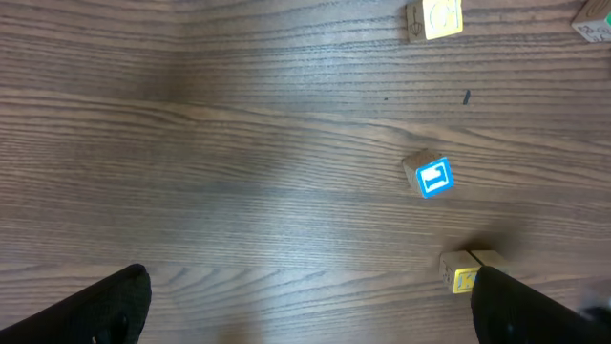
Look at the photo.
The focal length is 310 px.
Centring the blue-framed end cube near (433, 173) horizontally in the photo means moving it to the left.
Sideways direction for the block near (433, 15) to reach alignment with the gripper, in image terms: left.
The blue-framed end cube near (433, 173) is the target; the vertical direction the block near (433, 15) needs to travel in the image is down.
